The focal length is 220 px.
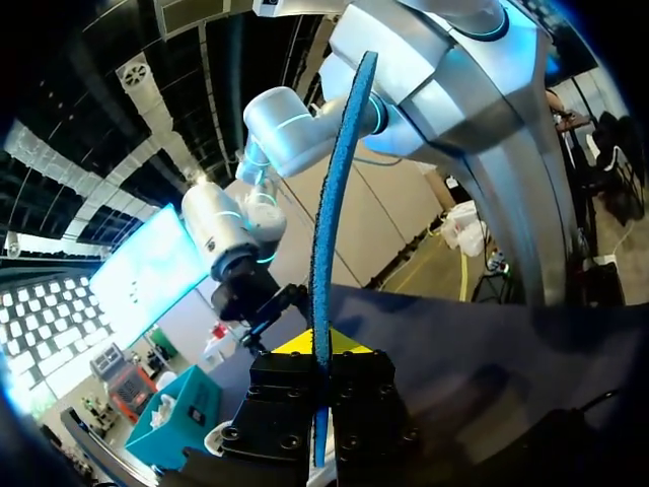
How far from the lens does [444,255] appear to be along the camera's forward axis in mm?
1948

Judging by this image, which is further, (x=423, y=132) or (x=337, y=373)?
(x=423, y=132)

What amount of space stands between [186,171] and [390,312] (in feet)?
19.964

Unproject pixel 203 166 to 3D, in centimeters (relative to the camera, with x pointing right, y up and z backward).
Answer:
(-343.8, 234.7, -516.9)

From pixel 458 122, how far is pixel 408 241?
2.505m

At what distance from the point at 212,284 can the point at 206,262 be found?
6.966 feet

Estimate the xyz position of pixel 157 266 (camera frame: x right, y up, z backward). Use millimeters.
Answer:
(-1217, -131, -1236)

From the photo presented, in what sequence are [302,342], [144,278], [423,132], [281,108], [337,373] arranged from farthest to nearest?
[144,278] → [423,132] → [281,108] → [302,342] → [337,373]

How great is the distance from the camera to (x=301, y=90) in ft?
13.746

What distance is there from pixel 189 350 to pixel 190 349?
26mm

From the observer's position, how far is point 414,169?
2.565 metres

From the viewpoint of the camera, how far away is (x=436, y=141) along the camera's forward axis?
0.395 m

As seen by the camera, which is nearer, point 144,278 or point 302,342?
point 302,342

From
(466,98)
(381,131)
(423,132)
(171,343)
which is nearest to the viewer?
(466,98)

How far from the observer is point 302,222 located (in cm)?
225.3

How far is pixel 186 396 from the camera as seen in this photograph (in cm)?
40.2

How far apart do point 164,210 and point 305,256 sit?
4.834 ft

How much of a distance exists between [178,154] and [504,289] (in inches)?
238.95

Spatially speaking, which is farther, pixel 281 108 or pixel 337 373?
pixel 281 108

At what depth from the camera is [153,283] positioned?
47.38 inches

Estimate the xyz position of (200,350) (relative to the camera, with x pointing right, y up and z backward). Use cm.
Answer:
(-149.3, -124.4, -209.2)

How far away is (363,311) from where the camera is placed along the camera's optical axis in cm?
57.1

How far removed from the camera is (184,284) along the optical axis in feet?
4.314
